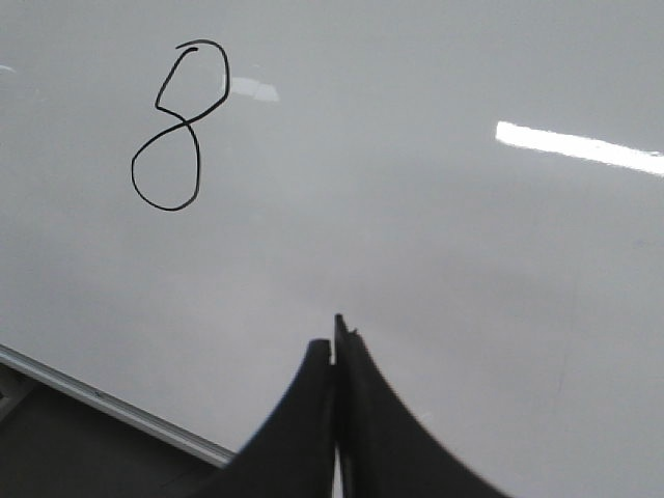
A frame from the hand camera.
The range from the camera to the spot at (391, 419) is 3.1 inches.
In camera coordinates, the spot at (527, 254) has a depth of 12.5 inches.
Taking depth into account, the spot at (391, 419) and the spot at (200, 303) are 14.1 inches apart.
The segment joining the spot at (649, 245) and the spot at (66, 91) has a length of 17.7 inches.
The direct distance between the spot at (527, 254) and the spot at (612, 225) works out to 1.9 inches.
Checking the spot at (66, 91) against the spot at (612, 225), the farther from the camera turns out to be the spot at (66, 91).
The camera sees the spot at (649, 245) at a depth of 11.5 inches.
